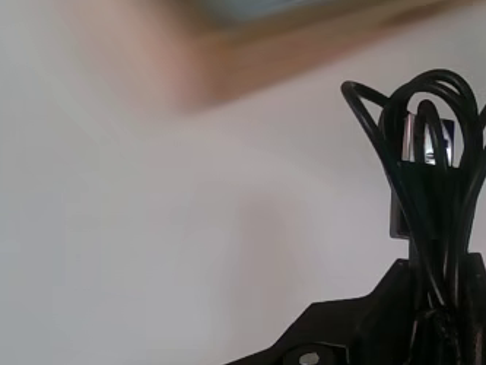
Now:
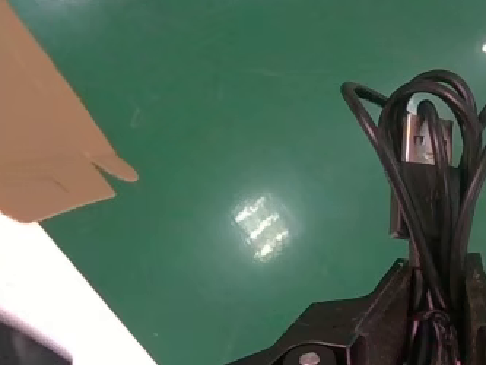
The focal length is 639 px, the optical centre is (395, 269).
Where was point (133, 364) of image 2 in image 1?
out of view
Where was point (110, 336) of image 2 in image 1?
out of view
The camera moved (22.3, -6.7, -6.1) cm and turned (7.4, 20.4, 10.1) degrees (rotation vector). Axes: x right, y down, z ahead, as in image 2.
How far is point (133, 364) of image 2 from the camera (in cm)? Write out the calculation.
In image 1: out of view, so can't triangulate
Depth: about 45.7 cm
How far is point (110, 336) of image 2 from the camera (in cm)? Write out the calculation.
In image 1: out of view, so can't triangulate
Depth: about 45.3 cm
